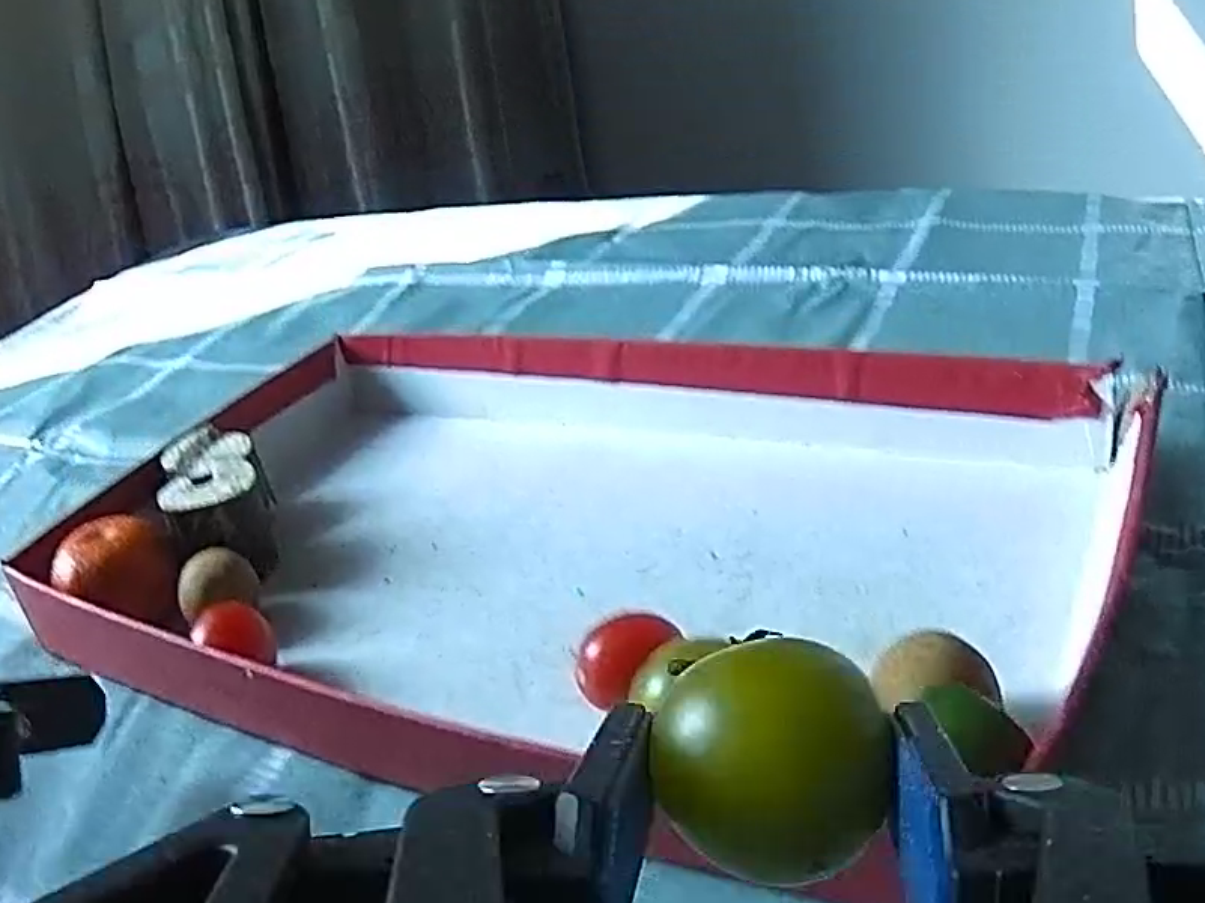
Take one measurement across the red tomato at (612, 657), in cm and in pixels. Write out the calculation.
Real size: about 2.5 cm
Endpoints: (582, 693), (651, 614)
Size in pixels = sqrt((651 - 582)^2 + (693 - 614)^2) = 105 px
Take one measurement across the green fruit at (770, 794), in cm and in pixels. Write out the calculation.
Real size: about 2.8 cm
Endpoints: (770, 638), (770, 884)
Size in pixels = 884 - 638 = 246 px
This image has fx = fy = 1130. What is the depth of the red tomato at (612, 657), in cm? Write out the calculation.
Distance = focal length * real size / size in pixels = 1130 * 2.5 / 105 = 26.9 cm
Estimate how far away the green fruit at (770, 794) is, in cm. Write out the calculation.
Distance = focal length * real size / size in pixels = 1130 * 2.8 / 246 = 12.9 cm
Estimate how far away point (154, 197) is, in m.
0.964
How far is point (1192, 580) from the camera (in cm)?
29.5
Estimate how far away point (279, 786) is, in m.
0.257
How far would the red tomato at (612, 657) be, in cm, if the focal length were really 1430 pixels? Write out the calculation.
Distance = focal length * real size / size in pixels = 1430 * 2.5 / 105 = 34.0 cm
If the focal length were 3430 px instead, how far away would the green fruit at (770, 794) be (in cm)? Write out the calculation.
Distance = focal length * real size / size in pixels = 3430 * 2.8 / 246 = 39.0 cm
